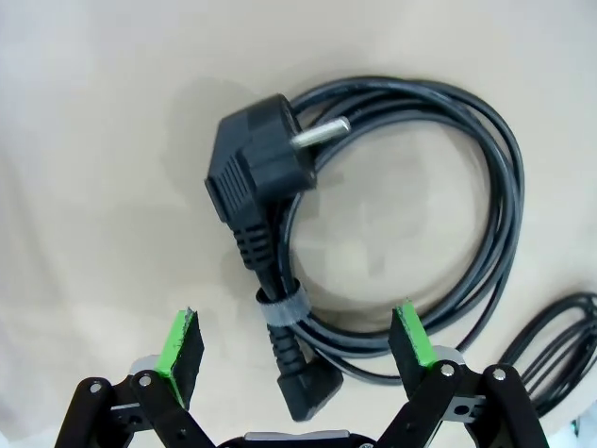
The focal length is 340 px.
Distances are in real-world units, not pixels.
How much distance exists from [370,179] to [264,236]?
0.193 feet

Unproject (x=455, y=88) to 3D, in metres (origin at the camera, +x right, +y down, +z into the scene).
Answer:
(0.073, -0.063, 0.139)

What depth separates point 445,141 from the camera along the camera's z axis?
0.156 meters

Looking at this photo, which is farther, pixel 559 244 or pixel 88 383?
pixel 559 244

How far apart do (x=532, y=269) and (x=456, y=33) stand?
0.523 feet

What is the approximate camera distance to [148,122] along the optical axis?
0.131 metres

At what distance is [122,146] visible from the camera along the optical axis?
13.2cm

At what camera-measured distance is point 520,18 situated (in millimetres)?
140

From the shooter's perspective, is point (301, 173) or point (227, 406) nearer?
point (301, 173)

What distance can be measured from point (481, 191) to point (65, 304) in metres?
0.231

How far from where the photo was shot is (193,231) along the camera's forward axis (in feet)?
0.487

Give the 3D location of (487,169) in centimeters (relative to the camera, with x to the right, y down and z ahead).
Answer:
(10.2, -3.0, 16.4)

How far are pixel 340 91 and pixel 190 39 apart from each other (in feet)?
0.219

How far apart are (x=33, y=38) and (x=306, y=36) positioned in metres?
0.128

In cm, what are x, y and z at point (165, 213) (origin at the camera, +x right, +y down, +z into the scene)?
(-5.9, -0.5, 14.4)

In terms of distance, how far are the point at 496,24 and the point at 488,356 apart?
8.64 inches

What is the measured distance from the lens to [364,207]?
159 millimetres

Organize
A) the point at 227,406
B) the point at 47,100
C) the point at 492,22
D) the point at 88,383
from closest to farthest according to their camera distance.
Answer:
1. the point at 88,383
2. the point at 47,100
3. the point at 492,22
4. the point at 227,406

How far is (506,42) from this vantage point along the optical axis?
0.144m

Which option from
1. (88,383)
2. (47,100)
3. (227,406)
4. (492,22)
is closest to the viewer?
(88,383)

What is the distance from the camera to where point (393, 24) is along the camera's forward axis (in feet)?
0.440

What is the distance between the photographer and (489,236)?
6.73 inches
